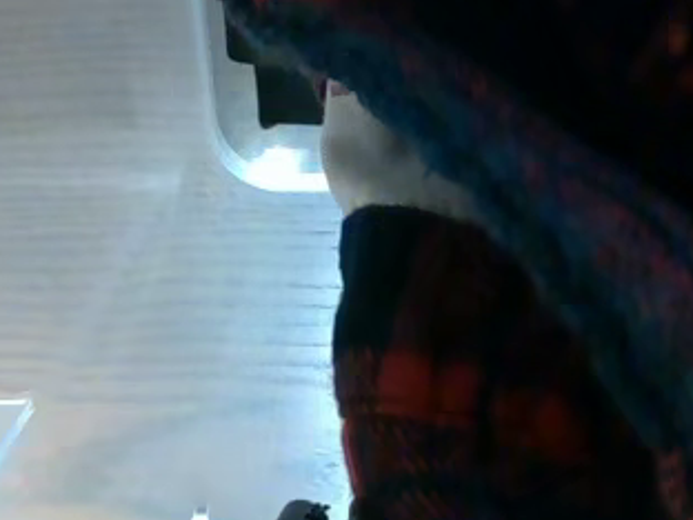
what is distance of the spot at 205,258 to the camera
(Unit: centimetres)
21.3 cm

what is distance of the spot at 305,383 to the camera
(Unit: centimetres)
23.6 cm

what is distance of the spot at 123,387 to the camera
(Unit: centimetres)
23.8 cm

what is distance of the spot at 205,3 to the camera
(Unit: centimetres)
17.8 cm

